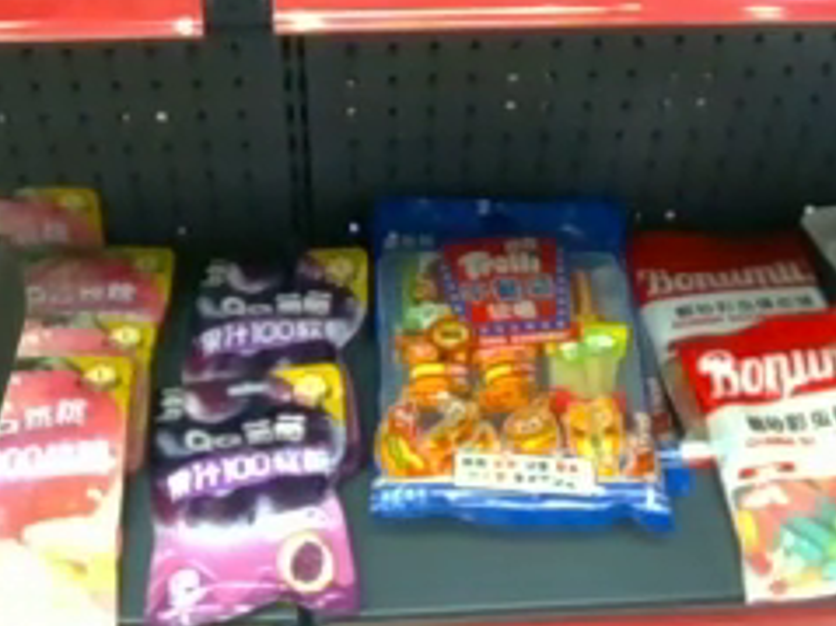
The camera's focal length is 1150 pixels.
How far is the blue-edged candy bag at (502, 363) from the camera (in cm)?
66.6
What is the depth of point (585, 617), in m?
0.592
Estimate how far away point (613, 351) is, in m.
0.670
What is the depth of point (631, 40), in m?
0.690
